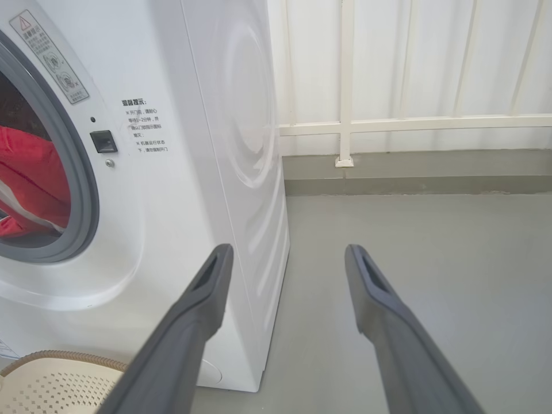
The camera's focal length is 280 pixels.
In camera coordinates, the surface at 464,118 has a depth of 932 mm.
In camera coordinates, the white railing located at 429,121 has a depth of 949 mm.
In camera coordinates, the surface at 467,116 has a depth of 947 mm.
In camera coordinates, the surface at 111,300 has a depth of 380 mm.
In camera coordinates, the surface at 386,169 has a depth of 1010 mm.
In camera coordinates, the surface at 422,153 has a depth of 1092 mm.
